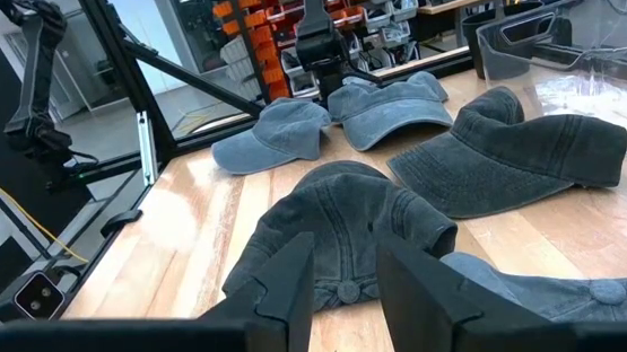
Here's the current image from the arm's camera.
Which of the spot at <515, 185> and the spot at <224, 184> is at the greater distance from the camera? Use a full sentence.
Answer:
Of the two, the spot at <515, 185> and the spot at <224, 184>, the farther is the spot at <224, 184>.
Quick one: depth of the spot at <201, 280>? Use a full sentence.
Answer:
From where the picture was taken, the spot at <201, 280> is about 36.4 cm away.
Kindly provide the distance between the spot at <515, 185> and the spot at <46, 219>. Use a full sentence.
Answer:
Between the spot at <515, 185> and the spot at <46, 219>, the distance is 302.9 cm.
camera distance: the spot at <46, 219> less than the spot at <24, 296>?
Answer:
nope
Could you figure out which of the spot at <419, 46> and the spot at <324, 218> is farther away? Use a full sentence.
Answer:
Of the two, the spot at <419, 46> and the spot at <324, 218>, the farther is the spot at <419, 46>.
